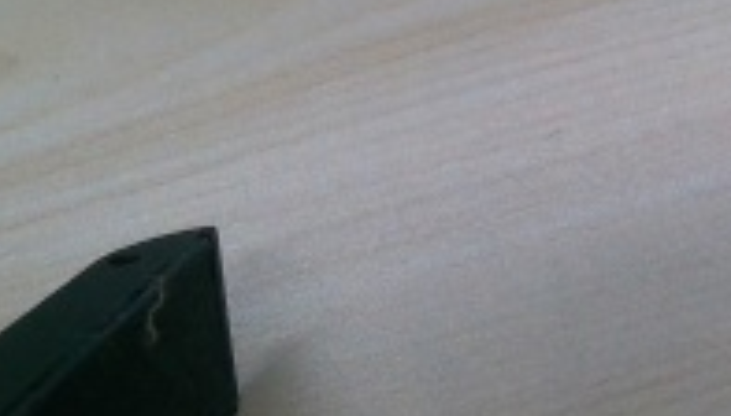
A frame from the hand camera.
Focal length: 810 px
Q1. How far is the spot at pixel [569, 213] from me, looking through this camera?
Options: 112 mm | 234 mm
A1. 112 mm

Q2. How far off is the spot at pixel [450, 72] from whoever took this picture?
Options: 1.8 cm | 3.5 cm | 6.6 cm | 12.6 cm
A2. 12.6 cm

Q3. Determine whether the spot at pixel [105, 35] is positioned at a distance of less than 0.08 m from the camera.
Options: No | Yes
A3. No

